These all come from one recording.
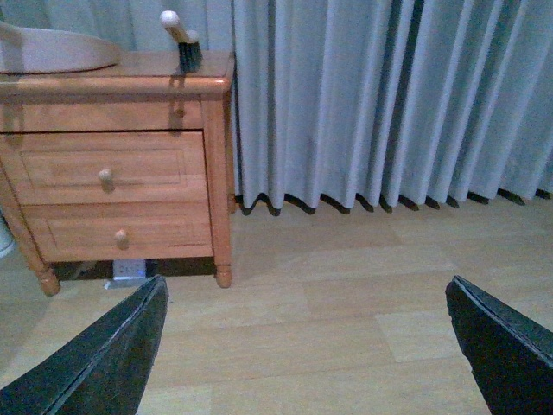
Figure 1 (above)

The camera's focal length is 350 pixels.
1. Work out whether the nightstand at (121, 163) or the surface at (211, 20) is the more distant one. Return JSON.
{"result": "surface at (211, 20)"}
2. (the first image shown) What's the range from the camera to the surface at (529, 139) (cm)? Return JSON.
{"result_cm": 107.2}
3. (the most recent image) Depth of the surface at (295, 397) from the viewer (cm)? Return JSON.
{"result_cm": 65.1}
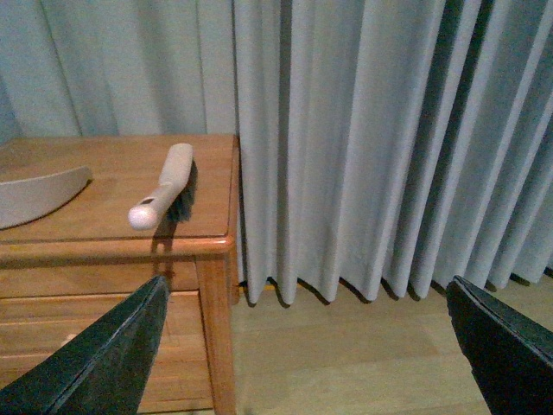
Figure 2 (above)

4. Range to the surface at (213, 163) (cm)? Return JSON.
{"result_cm": 61.1}
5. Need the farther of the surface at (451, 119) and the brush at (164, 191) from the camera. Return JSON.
{"result": "surface at (451, 119)"}
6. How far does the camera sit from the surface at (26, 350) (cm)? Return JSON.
{"result_cm": 49.8}
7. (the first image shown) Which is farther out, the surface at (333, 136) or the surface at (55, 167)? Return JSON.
{"result": "surface at (333, 136)"}
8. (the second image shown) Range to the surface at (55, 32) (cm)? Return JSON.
{"result_cm": 65.3}
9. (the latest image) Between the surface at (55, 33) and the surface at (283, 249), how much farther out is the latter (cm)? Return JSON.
{"result_cm": 24.5}
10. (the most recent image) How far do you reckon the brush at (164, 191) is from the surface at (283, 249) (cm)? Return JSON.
{"result_cm": 53.1}
